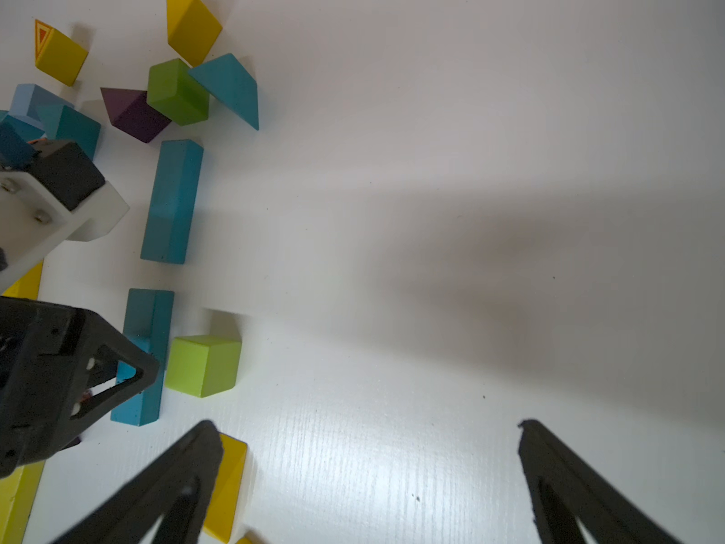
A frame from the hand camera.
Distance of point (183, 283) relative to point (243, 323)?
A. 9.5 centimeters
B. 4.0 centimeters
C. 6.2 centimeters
C
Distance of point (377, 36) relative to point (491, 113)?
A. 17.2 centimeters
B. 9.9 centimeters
B
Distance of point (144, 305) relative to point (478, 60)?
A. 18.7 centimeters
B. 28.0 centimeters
B
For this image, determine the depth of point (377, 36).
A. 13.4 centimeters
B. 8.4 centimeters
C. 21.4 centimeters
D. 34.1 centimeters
C
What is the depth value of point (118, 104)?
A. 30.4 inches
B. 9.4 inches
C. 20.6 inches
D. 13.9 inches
B
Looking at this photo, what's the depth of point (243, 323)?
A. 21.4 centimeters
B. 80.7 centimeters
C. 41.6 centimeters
A
